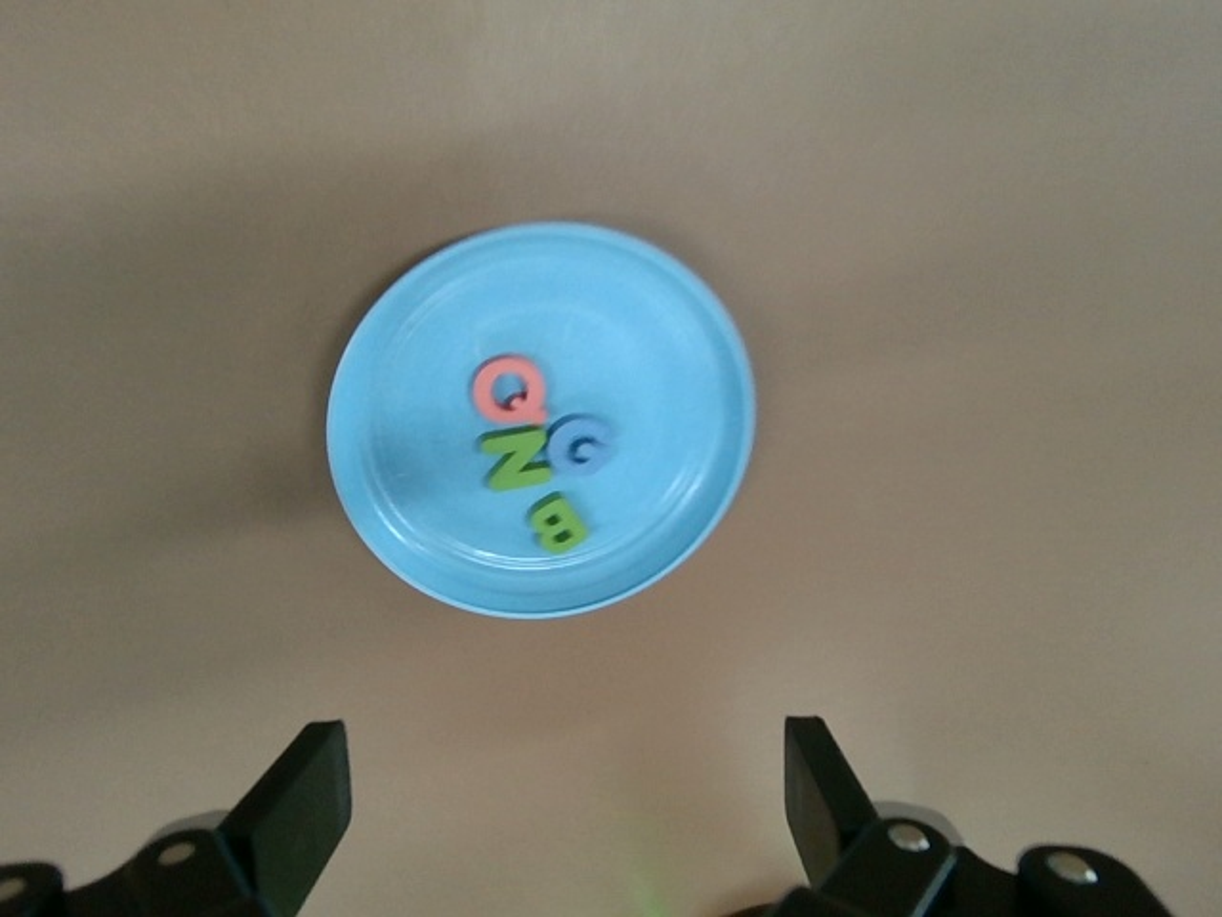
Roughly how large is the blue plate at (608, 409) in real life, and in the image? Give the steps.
Actual size ≈ 19.5 cm
Edge pixels: (329, 420), (753, 420)
Size in the image = 753 - 329 = 424 px
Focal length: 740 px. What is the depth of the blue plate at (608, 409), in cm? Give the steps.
Distance from the camera = focal length · actual size / size in the image = 740 · 19.5 / 424 = 34.0 cm
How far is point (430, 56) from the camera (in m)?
0.289
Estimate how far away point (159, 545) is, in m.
0.355
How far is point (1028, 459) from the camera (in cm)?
43.2
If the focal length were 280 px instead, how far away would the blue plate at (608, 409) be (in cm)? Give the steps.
Distance from the camera = focal length · actual size / size in the image = 280 · 19.5 / 424 = 12.9 cm
